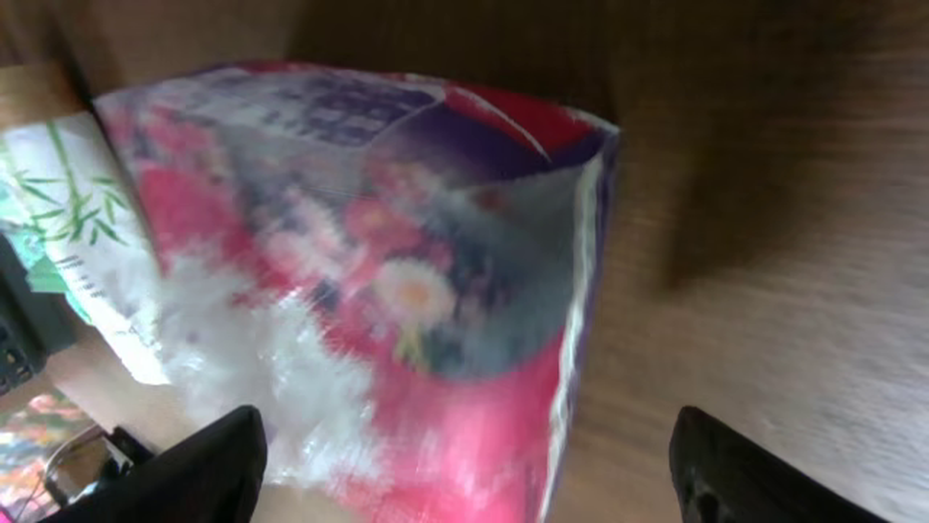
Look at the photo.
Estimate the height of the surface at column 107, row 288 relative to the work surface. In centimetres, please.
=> 3.6
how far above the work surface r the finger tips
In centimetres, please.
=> 5.4
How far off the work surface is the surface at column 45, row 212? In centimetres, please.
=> 4.5
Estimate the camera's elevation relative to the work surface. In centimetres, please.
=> 10.9
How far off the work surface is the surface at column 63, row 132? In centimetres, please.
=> 2.5
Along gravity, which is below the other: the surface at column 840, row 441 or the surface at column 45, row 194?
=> surface at column 840, row 441
